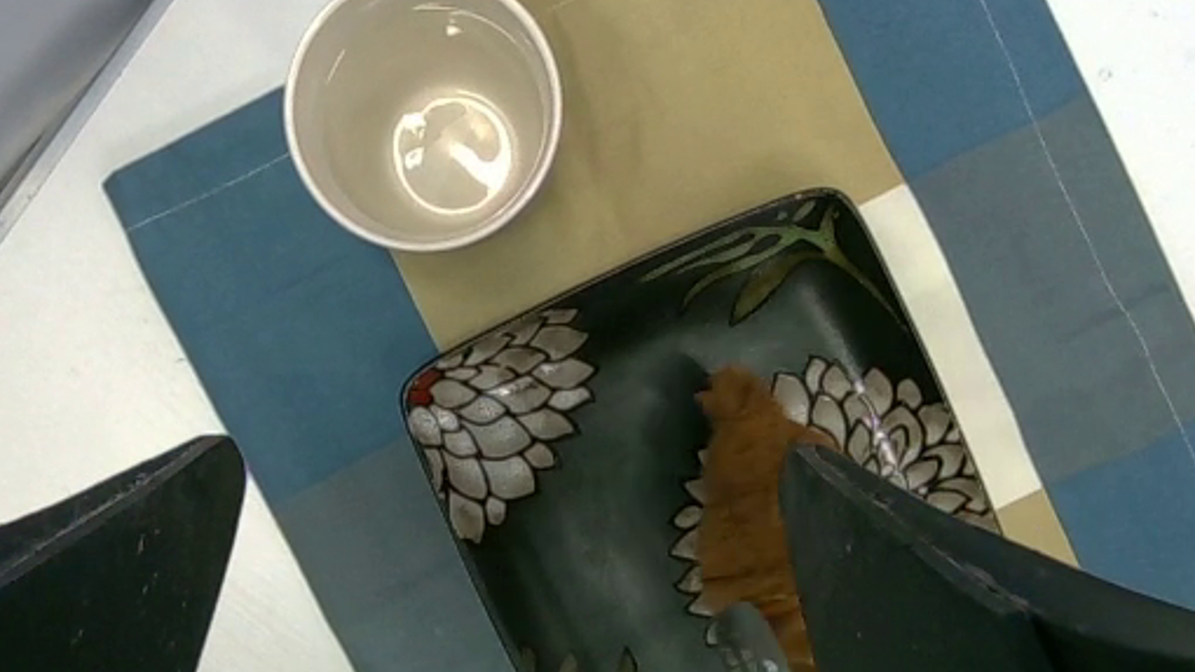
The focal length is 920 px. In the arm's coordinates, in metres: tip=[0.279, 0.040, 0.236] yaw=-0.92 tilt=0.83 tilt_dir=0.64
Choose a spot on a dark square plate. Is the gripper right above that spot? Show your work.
Dark square plate: pixel (554, 574)
Where the gripper would land: (525, 369)
Gap right in the picture ~ 0.010 m
Gap up in the picture ~ -0.082 m
Picture right, in the arm's axes = (cos(yaw), sin(yaw)) = (cos(-0.92), sin(-0.92)) = (0.606, -0.796)
Picture up, in the arm's axes = (-sin(yaw), cos(yaw)) = (0.796, 0.606)
Move = gap right * picture right + gap up * picture up = 0.010 * (0.606, -0.796) + (-0.082) * (0.796, 0.606) = (-0.059, -0.058) m
Goal = tip + move = (0.279, 0.040) + (-0.059, -0.058) = (0.220, -0.018) m
Length of the move = sqrt((-0.059)**2 + (-0.058)**2) = 0.083 m
Lined up (within 0.02 m)? 0.083 >= 0.02, so no
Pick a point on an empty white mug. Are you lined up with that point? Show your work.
Empty white mug: pixel (422, 106)
Where the gripper would land: (525, 369)
Gap right in the picture ~ -0.040 m
Gap up in the picture ~ 0.101 m
Picture right, in the arm's axes = (cos(yaw), sin(yaw)) = (cos(-0.92), sin(-0.92)) = (0.606, -0.796)
Picture up, in the arm's axes = (-sin(yaw), cos(yaw)) = (0.796, 0.606)
Move = gap right * picture right + gap up * picture up = -0.040 * (0.606, -0.796) + 0.101 * (0.796, 0.606) = (0.056, 0.093) m
Goal = tip + move = (0.279, 0.040) + (0.056, 0.093) = (0.335, 0.133) m
Length of the move = sqrt(0.056**2 + 0.093**2) = 0.109 m
Lined up (within 0.02 m)? 0.109 >= 0.02, so no
